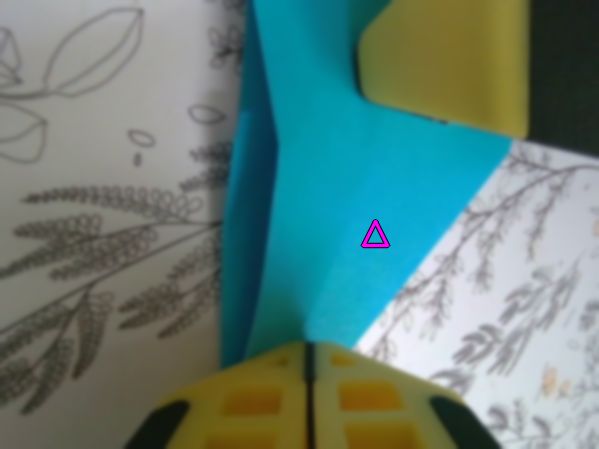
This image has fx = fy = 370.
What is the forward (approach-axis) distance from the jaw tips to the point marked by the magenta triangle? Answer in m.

0.019

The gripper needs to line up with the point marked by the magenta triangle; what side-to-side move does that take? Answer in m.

0.018 to the right

